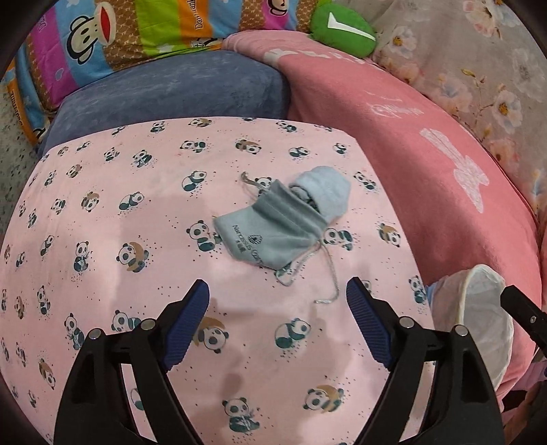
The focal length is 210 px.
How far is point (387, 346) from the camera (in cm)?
6.4
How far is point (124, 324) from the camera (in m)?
0.132
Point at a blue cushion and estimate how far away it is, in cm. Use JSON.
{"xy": [170, 92], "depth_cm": 37.2}
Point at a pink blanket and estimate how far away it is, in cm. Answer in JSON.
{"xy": [410, 137], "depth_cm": 31.9}
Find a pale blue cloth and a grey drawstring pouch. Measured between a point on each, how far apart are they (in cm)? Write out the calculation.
Pale blue cloth: at (324, 195), depth: about 20.1 cm
Grey drawstring pouch: at (270, 235), depth: about 19.3 cm
Offset across the image: about 6.5 cm
Depth offset = 20.1 - 19.3 = 0.8 cm
Distance = sqrt(offset across the image^2 + depth offset^2) = sqrt(6.5^2 + 0.8^2) = 6.5 cm
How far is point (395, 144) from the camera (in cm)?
33.3
